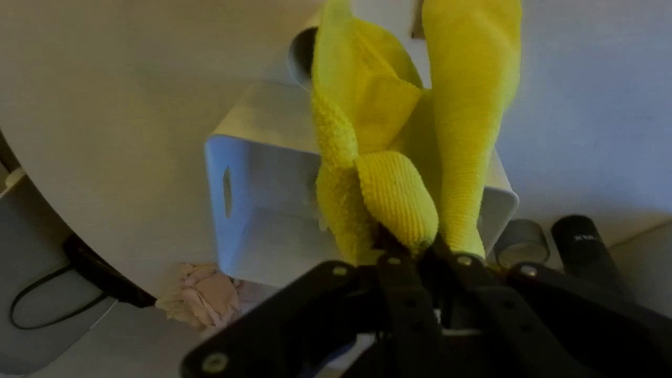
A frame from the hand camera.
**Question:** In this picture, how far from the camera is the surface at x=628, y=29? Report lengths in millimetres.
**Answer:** about 466mm

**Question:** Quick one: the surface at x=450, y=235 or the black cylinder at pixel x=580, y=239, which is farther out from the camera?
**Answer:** the black cylinder at pixel x=580, y=239

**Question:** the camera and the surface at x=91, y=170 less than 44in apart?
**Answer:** yes

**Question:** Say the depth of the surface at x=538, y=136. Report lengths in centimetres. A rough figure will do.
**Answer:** about 58cm

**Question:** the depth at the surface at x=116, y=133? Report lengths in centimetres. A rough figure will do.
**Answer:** about 69cm

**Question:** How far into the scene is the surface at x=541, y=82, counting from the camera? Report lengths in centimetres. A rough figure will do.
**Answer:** about 52cm

